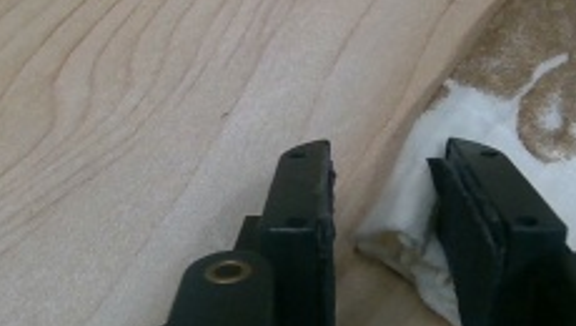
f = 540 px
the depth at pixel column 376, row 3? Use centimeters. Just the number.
13.1
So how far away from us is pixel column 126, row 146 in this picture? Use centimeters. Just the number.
11.9
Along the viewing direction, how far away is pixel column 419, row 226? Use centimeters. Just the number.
9.4
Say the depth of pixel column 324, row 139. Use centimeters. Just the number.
11.3
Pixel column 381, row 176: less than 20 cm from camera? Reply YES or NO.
YES.
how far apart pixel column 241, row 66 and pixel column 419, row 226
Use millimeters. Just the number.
57
